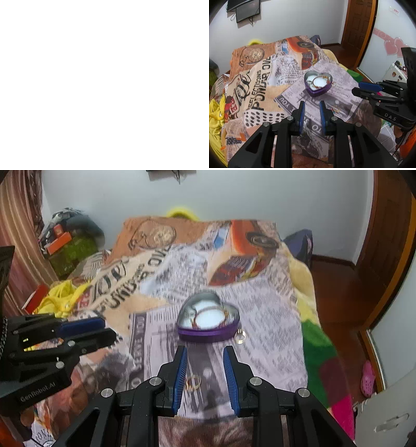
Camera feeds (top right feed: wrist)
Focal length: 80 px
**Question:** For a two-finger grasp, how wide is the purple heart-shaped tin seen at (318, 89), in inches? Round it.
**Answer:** I'd say 4 in.

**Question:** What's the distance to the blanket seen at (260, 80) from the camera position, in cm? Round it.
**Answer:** Looks like 28 cm.

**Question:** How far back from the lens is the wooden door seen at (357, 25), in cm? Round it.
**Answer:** 123 cm.

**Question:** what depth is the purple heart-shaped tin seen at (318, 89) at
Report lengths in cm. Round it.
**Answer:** Somewhere near 24 cm.

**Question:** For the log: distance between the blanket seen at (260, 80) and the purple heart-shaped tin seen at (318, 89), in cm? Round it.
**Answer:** I'd say 24 cm.

